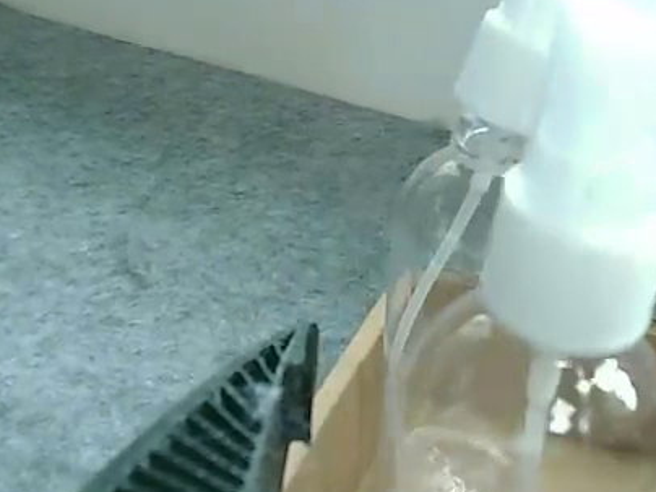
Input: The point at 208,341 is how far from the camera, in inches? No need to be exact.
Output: 10 in or so.
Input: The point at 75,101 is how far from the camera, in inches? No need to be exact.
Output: 16 in or so.
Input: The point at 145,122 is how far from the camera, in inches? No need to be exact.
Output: 15 in or so.
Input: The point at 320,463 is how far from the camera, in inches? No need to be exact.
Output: 6 in or so.
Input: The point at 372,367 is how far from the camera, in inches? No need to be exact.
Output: 7 in or so.
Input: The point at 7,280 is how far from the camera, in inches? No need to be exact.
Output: 11 in or so.
